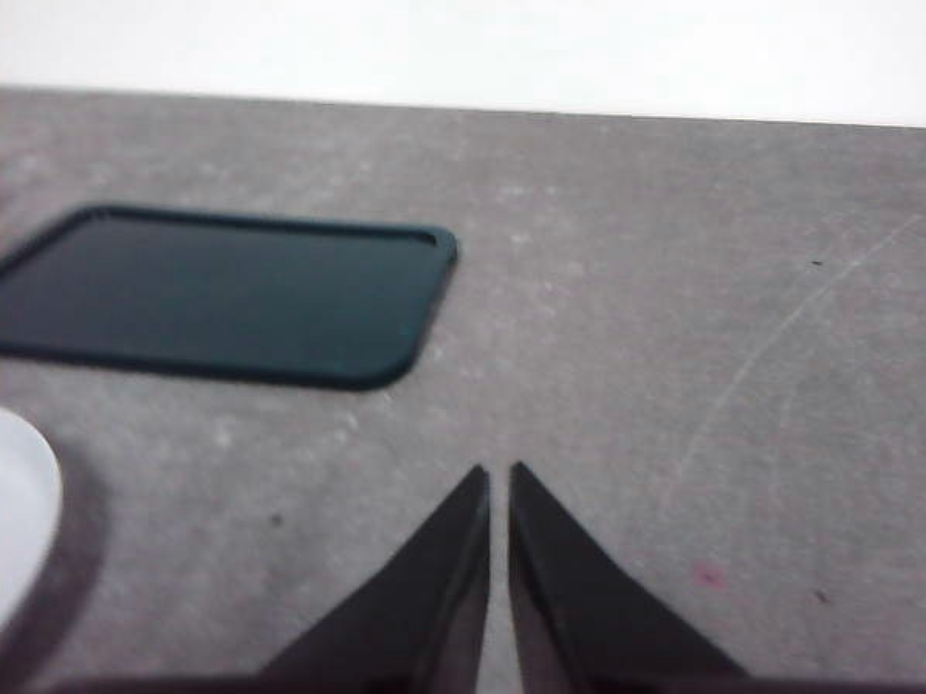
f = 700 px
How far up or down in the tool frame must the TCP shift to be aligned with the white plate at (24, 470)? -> down 82 mm
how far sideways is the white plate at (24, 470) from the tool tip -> left 186 mm
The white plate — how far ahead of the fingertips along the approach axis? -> 132 mm
